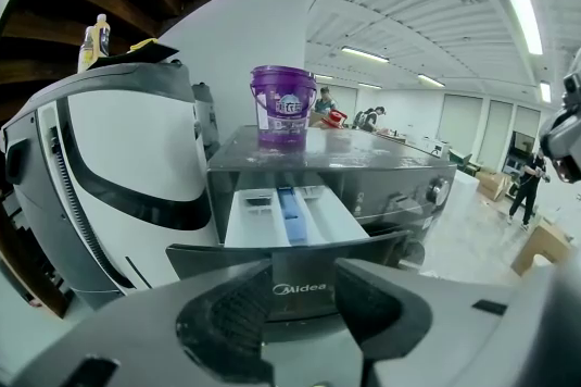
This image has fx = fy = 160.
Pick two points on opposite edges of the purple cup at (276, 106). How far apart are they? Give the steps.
Physical span: about 14.1 cm
Endpoints: (255, 105), (310, 110)
Span in the image = sqrt((310 - 255)^2 + (110 - 105)^2) = 55 px
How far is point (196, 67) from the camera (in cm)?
121.1
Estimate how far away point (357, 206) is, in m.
0.29
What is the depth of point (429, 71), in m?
3.45
